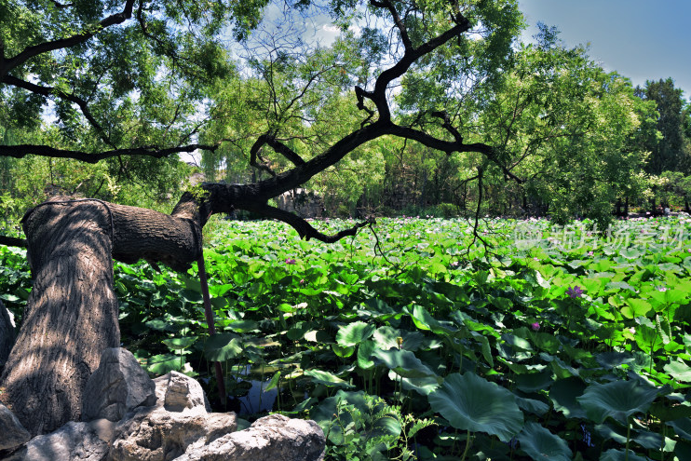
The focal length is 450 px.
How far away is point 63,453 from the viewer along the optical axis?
163 centimetres

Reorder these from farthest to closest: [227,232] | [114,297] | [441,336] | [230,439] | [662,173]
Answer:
[662,173]
[227,232]
[441,336]
[114,297]
[230,439]

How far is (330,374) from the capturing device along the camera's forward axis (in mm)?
2497

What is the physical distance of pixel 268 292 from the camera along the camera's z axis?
4205 mm

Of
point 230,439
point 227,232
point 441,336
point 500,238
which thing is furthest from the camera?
point 227,232

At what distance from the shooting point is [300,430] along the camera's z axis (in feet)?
5.62

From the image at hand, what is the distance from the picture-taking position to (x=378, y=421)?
6.91 ft

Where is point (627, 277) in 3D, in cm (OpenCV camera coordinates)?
(305, 52, 488)

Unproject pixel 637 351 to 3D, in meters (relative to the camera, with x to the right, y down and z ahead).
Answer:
(1.87, 0.77, 2.88)

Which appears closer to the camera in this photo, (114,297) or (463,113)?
(114,297)

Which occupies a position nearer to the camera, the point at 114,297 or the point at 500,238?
the point at 114,297

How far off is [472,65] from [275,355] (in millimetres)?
3751

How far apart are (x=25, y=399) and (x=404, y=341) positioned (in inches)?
74.0

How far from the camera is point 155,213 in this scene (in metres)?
3.52

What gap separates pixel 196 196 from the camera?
4.16m

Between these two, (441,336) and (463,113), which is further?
(463,113)

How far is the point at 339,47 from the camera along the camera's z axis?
5.88 metres

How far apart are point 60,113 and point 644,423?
6.30 meters

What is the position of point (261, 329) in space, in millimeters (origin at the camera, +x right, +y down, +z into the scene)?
(-764, 897, 4104)

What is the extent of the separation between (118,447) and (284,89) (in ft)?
16.1

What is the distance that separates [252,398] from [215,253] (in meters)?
3.18

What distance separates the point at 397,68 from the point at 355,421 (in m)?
3.87

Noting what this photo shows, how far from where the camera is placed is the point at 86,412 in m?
1.95
